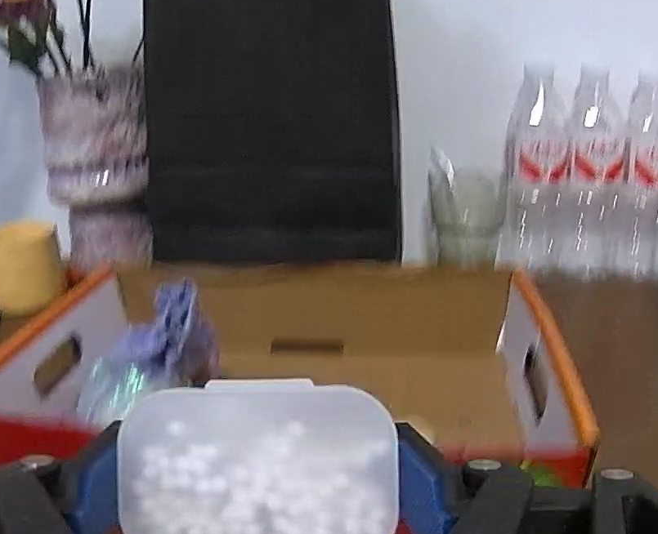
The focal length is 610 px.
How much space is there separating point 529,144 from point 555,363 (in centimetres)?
33.0

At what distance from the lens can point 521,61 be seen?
613 mm

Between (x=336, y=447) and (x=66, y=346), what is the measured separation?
13.74 inches

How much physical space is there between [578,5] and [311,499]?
0.634m

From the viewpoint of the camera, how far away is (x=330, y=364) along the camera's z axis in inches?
18.43

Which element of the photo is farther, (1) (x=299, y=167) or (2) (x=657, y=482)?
(1) (x=299, y=167)

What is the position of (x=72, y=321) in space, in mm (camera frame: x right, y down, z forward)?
(-188, 40, 420)

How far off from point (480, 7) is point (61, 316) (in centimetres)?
51.6

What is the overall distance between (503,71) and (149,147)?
1.268 feet

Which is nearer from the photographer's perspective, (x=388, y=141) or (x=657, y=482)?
(x=657, y=482)

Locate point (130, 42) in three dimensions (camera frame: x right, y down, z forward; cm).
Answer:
(-23.8, -28.0, 68.4)

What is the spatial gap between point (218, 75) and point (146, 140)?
0.432ft

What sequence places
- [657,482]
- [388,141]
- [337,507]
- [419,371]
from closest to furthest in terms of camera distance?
[337,507] < [657,482] < [419,371] < [388,141]

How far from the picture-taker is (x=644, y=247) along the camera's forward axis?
615mm

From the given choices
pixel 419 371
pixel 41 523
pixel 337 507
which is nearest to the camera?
pixel 41 523

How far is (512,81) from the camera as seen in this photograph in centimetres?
62.3

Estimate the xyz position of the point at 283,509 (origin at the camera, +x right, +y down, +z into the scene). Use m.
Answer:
(-0.008, 0.046, 0.110)

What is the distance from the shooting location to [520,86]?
2.045 feet

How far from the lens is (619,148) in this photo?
0.573 metres

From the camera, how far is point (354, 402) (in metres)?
0.120

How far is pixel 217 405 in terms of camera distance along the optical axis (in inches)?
4.61

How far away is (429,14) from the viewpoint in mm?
617
